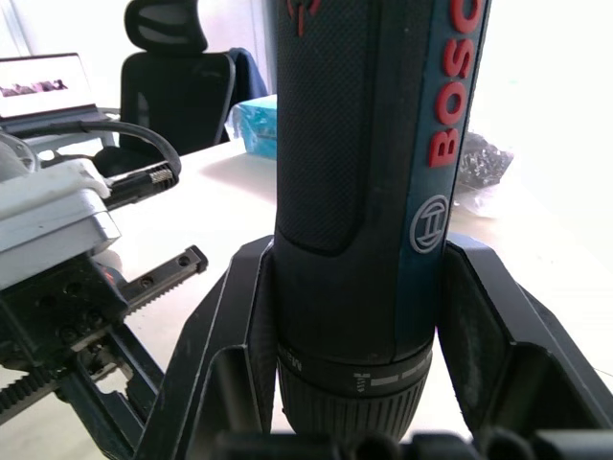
Prompt: From this vantage point, how far off is point (347,104)? (Unit: centimetres) No need to be exact. Answer in a sentence.
Response: Point (347,104) sits about 6 cm away.

Prompt: From the camera, how far is point (293,241)? (Unit: centimetres) No need to be exact. Answer in a sentence.
Response: It's roughly 7 cm from the lens.

Prompt: how far between point (305,206) and point (350,191)
(Unit: centimetres) No need to be exact. Tell me briefly.
Response: Looks like 1 cm.

Prompt: Find the distance between point (350,191) and the camera. (Unit: centimetres) No need to be exact. Answer in a sentence.
Response: The camera is 6 cm from point (350,191).

Prompt: Would you say point (284,372) sits under 12 cm away from the camera?
Response: yes

Prompt: From the camera, how far is point (305,206)? (Unit: centimetres) No need to be exact. Answer in a sentence.
Response: It's roughly 7 cm from the lens.

